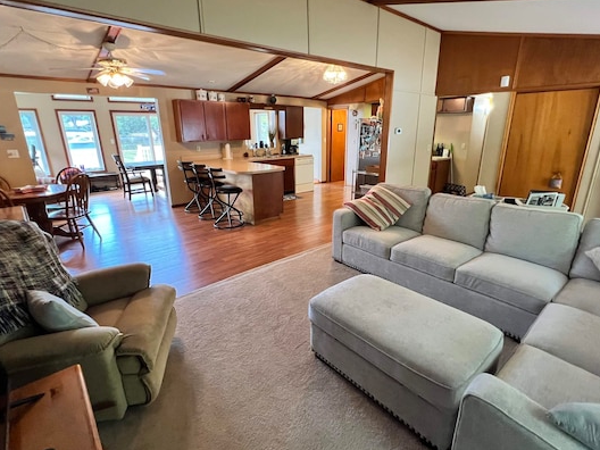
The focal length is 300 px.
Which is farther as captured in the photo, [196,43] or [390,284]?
[196,43]

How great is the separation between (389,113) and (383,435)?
13.9 feet

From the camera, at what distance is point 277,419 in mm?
1595

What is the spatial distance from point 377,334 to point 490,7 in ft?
12.9

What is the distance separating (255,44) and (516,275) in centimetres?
294

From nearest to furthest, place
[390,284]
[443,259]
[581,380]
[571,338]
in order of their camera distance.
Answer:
[581,380] < [571,338] < [390,284] < [443,259]

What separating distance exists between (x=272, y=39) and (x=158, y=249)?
281 centimetres

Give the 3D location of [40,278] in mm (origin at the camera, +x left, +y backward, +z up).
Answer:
(1366, -1629, -285)

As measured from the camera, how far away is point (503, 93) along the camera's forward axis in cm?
448

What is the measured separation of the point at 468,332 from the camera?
1500mm

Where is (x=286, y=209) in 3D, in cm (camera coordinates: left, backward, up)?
(24, -577, 29)

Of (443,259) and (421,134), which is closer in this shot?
(443,259)

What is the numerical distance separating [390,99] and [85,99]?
25.3 ft

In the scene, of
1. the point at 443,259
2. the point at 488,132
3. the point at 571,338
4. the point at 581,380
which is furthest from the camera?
the point at 488,132

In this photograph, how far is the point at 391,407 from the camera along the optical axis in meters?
1.54

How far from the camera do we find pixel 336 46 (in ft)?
11.6

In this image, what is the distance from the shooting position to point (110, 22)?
2.17 m

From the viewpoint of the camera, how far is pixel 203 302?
2671 mm

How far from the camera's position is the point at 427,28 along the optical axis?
15.1 ft

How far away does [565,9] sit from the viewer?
3029 mm

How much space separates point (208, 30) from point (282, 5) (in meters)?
0.89

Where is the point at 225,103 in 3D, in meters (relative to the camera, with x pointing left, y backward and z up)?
(1.50, -6.17, 2.46)
